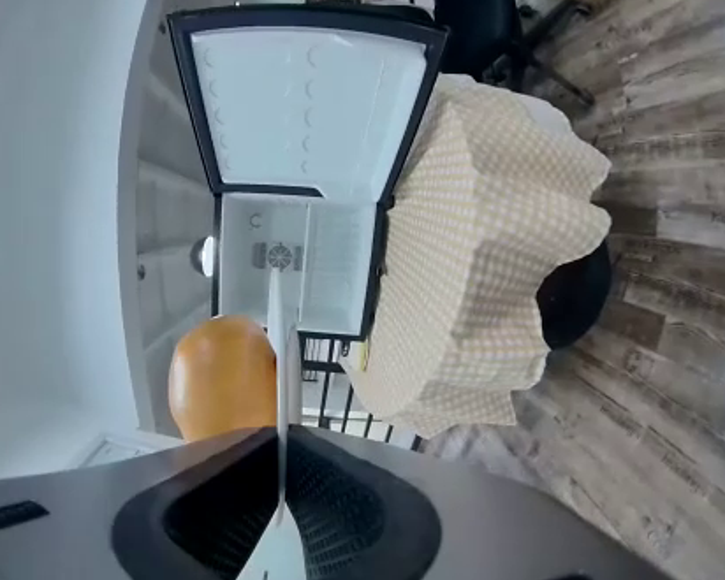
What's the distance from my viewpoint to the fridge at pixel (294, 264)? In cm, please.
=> Looks like 91.4 centimeters.
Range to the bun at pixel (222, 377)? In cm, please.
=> Maybe 11.6 centimeters.
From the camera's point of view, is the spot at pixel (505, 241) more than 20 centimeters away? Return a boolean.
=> True
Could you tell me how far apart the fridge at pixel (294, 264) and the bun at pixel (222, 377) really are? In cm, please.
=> Roughly 82.7 centimeters.
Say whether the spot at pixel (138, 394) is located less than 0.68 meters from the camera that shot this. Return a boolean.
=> False
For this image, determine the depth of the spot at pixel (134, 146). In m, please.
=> That's 1.199 meters.
